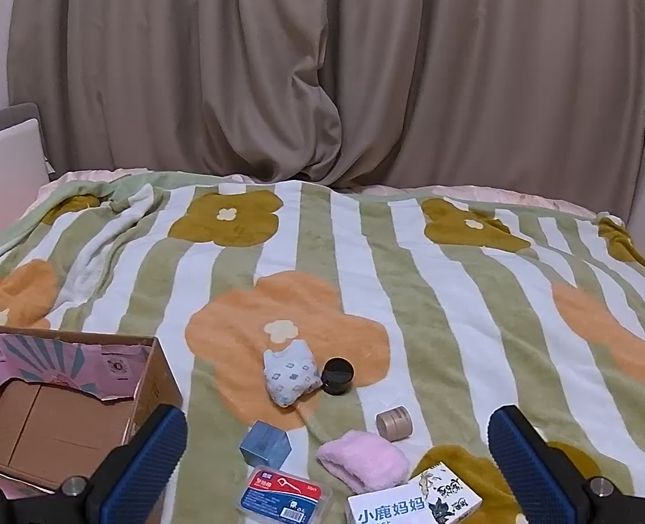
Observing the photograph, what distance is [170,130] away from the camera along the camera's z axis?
0.989 meters

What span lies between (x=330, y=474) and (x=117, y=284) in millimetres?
490

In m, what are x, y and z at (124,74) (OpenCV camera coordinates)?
(-0.617, -0.611, 0.897)

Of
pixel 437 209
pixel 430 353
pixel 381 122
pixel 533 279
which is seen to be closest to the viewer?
pixel 430 353

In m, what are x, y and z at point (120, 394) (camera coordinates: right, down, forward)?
(-0.237, 0.145, 0.349)

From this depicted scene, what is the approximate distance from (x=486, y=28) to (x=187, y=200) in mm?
1011

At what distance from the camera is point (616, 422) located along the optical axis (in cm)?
31.2

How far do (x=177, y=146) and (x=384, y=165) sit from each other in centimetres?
63.8

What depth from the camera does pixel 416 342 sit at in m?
0.450

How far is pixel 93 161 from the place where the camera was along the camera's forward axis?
1044mm

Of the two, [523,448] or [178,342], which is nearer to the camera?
[523,448]

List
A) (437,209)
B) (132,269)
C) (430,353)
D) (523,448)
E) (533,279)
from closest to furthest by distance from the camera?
(523,448), (430,353), (533,279), (132,269), (437,209)

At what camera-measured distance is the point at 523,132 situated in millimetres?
971

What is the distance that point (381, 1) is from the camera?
2.503 feet

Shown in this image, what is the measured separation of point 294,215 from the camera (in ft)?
2.610

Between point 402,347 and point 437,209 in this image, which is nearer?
point 402,347

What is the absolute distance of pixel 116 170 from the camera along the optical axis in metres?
0.967

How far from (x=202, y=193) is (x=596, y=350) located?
90.8cm

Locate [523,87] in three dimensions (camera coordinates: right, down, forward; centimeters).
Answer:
(61.3, -56.7, 90.3)

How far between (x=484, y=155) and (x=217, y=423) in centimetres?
105.8

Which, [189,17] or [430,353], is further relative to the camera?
[189,17]

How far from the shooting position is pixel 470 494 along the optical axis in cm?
25.7

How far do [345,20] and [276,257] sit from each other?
0.679 meters
